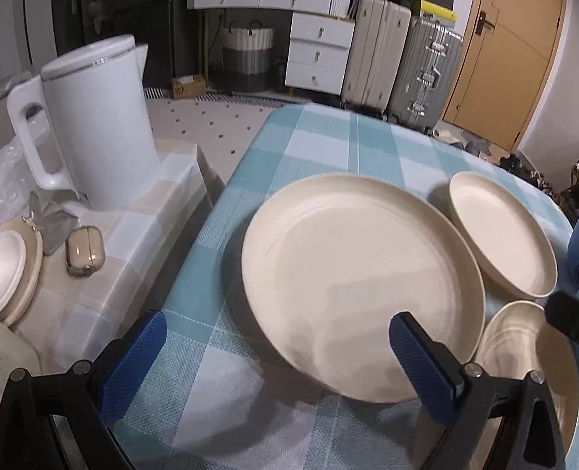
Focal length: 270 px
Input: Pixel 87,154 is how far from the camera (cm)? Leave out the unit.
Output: 25.7
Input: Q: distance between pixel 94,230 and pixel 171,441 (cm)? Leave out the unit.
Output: 26.2
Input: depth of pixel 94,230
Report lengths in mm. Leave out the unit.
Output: 262
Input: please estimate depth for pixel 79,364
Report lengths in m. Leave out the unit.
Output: 0.057
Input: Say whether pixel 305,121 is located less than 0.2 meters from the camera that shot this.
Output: no
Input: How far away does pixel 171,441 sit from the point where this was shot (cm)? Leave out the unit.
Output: 10.7
